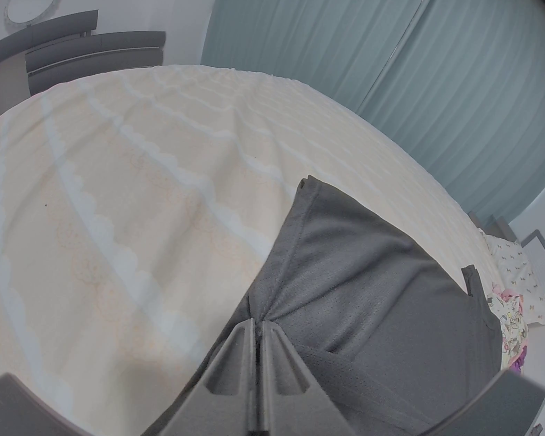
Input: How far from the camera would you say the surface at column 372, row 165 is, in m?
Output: 0.365 metres, roughly.
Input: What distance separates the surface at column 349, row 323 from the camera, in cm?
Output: It's 10.3 centimetres away.
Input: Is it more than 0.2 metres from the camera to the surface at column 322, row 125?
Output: Yes
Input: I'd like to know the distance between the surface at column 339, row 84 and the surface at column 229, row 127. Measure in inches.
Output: Around 56.8 inches, point to point.
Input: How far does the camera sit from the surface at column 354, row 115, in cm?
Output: 85.9 centimetres, roughly.
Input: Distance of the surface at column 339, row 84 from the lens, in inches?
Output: Approximately 46.1 inches.
